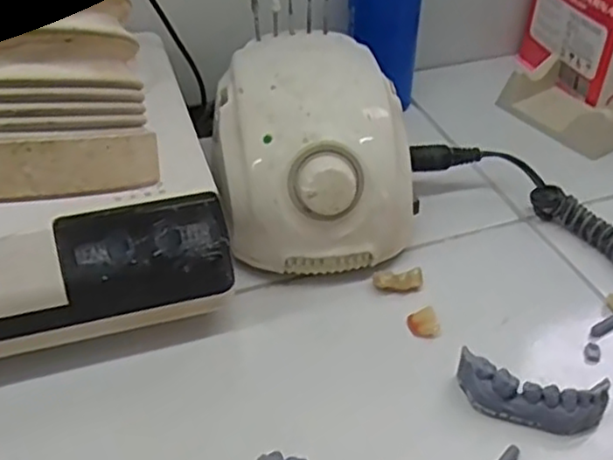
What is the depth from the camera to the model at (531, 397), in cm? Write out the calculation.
Opposite edges: (456, 376), (605, 410)
Actual size parallel to the image plane ≈ 6.7 cm
Apparent size = √((605 − 456)² + (410 − 376)²) = 153 px
Focal length ≈ 690 px
Distance = focal length × actual size / apparent size = 690 × 6.7 / 153 = 30.2 cm
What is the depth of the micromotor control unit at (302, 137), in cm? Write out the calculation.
Opposite edges: (316, 30), (316, 274)
Actual size parallel to the image plane ≈ 13.6 cm
Apparent size = 274 − 30 = 244 px
Distance = focal length × actual size / apparent size = 690 × 13.6 / 244 = 38.5 cm
